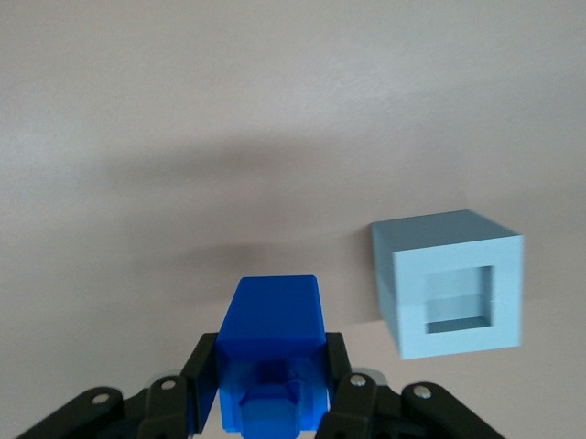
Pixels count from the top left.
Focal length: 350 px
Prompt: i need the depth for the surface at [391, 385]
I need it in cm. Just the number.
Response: 37.2

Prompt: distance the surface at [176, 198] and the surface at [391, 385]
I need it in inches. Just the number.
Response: 11.5

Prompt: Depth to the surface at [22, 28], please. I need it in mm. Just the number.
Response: 283

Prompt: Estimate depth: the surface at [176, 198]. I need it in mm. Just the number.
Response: 321

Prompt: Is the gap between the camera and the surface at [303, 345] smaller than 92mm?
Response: Nope.

